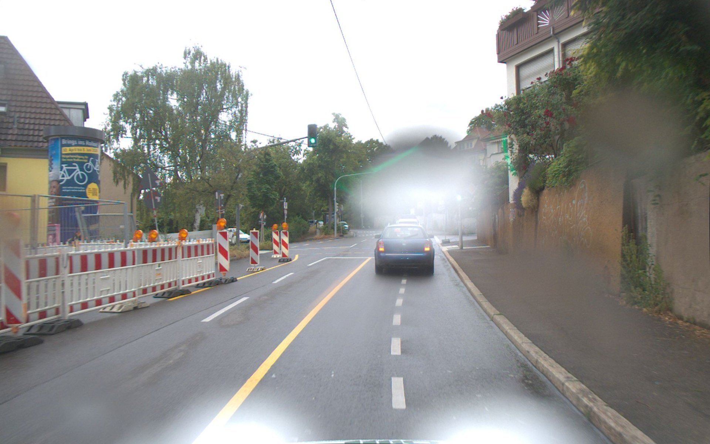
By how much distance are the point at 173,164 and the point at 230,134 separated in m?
3.92

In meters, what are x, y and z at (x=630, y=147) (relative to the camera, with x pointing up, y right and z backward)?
(1.06, 4.22, -9.35)

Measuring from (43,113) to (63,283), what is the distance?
23.4 meters

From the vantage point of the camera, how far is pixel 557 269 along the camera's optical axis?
1428 centimetres

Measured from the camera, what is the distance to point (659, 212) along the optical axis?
30.4ft

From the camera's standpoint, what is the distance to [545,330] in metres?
8.03

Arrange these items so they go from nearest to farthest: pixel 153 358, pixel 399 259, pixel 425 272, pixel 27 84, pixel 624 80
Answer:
1. pixel 153 358
2. pixel 624 80
3. pixel 399 259
4. pixel 425 272
5. pixel 27 84

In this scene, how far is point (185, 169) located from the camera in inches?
1391

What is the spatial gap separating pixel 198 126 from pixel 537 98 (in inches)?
843

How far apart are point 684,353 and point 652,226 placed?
357cm

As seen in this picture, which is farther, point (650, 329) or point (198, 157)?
point (198, 157)

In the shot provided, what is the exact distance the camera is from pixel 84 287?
9092 mm

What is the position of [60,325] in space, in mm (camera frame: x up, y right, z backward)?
(-1396, -4127, -8198)

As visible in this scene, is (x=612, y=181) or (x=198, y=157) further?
(x=198, y=157)

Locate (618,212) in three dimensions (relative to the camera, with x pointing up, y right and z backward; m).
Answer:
(0.11, 4.76, -11.02)

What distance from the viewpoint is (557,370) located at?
594 centimetres

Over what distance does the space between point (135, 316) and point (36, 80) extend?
2476 centimetres

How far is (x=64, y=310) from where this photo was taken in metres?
8.74

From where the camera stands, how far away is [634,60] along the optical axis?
6391 millimetres

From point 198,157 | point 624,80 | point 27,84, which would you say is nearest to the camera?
point 624,80

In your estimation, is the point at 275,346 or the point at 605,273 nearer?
the point at 275,346

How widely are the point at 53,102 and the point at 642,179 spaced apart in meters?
28.8

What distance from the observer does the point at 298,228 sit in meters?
61.9
